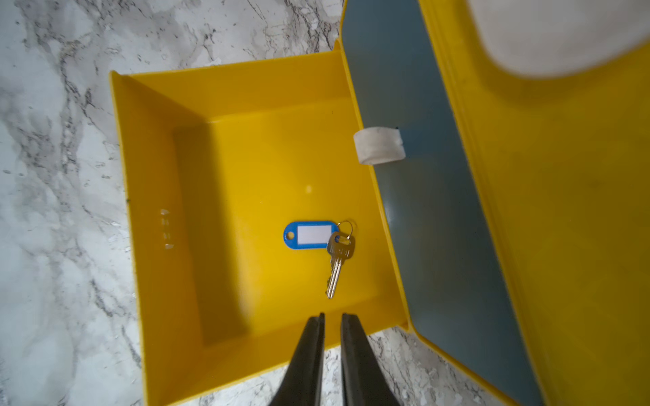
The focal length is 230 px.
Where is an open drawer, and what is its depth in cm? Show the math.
Pixel: (147, 176)
Endpoints: (241, 63), (276, 366)
Span in pixels = sqrt((276 - 241)^2 + (366 - 63)^2) = 305 px
Actual span: about 19.0 cm
Depth = focal length * actual span / span in pixels = 230 * 19.0 / 305 = 14.3 cm
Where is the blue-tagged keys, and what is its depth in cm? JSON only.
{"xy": [317, 242], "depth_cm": 19.9}
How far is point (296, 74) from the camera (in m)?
0.181
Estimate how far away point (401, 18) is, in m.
0.089
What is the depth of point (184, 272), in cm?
16.6
